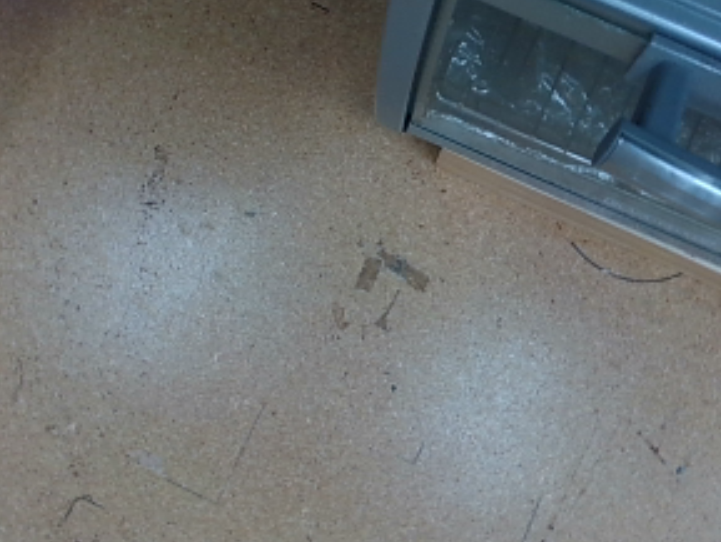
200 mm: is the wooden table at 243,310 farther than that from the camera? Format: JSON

{"value": true}

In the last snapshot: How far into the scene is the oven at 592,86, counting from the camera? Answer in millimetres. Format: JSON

{"value_mm": 420}

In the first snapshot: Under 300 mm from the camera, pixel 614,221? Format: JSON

{"value": false}

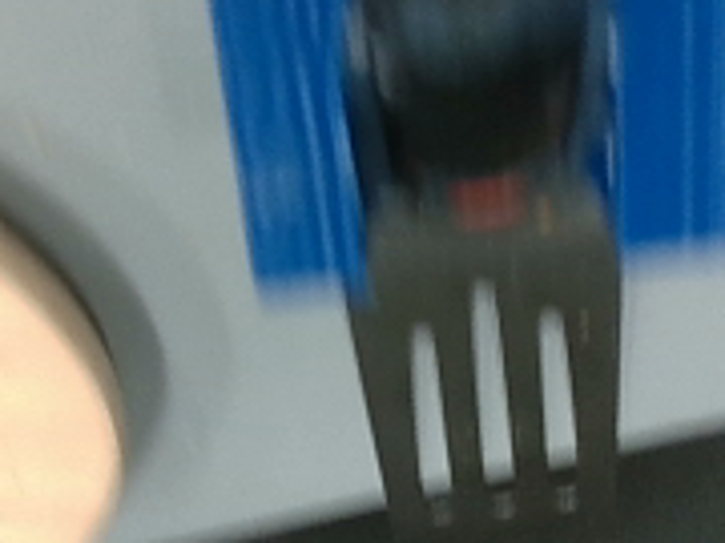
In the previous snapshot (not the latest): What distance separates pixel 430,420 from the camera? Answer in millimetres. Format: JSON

{"value_mm": 507}

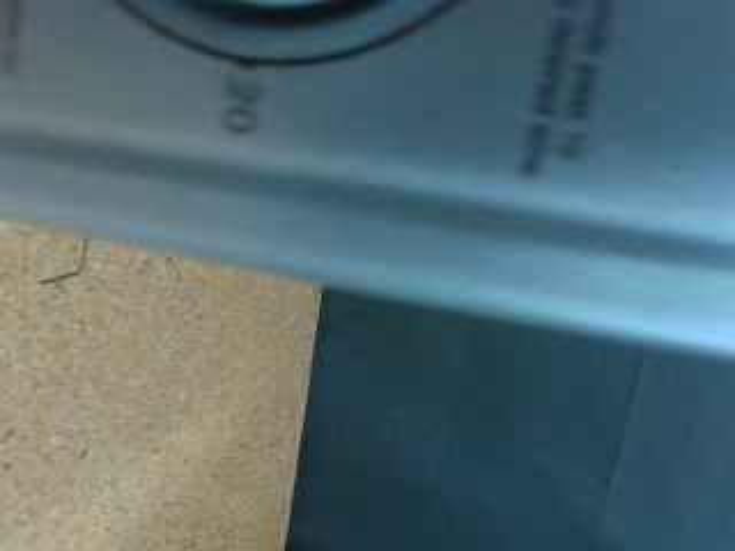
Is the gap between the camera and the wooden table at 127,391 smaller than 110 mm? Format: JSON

{"value": false}

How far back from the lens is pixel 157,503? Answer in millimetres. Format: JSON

{"value_mm": 299}

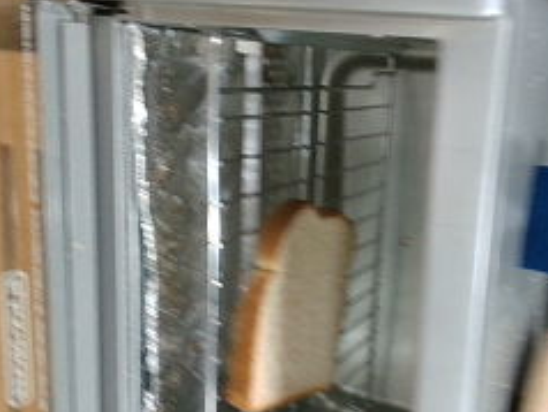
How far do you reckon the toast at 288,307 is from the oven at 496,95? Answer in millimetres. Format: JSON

{"value_mm": 145}

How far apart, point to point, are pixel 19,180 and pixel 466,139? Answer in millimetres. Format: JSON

{"value_mm": 205}

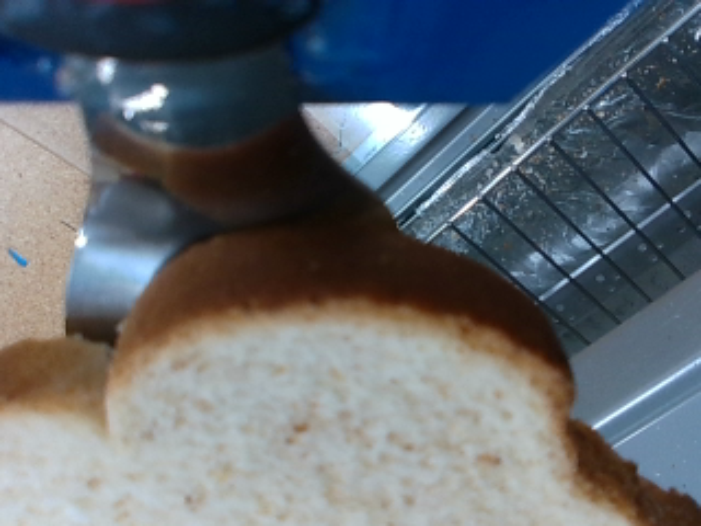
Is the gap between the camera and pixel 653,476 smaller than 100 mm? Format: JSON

{"value": false}

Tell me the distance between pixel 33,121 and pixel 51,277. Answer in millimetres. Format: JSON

{"value_mm": 115}

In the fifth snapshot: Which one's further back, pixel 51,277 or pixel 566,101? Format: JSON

{"value": "pixel 51,277"}

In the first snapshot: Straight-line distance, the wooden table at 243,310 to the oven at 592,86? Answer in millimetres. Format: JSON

{"value_mm": 260}

